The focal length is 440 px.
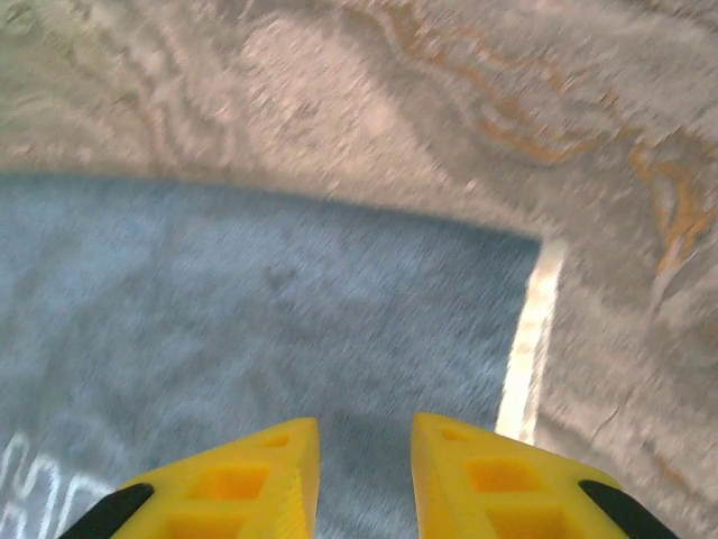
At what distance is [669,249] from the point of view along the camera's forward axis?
4.74 inches

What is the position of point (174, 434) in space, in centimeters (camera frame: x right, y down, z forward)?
(-7.2, 6.4, 16.9)

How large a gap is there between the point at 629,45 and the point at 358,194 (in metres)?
0.091

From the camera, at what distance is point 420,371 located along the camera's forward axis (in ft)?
0.462

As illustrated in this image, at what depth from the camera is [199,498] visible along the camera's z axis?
2.54 inches

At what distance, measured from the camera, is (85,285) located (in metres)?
0.189

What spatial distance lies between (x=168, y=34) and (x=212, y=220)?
0.083 metres

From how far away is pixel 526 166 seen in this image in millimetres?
133

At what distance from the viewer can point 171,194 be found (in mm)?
177

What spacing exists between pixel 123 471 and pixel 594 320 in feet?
0.596

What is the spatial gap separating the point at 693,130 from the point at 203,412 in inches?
7.28

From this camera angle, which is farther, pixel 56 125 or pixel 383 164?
pixel 56 125

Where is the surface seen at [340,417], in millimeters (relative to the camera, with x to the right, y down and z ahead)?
(-7, 50, 150)

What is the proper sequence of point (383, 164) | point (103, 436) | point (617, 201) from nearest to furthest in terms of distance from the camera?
point (617, 201)
point (383, 164)
point (103, 436)

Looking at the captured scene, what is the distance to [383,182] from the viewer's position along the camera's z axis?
0.487 ft

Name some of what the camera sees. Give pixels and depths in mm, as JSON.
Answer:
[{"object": "dark blue towel", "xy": [248, 304], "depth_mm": 164}, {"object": "hem", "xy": [533, 326], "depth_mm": 131}]

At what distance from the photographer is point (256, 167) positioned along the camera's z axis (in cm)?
16.5

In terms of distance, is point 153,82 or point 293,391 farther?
point 153,82
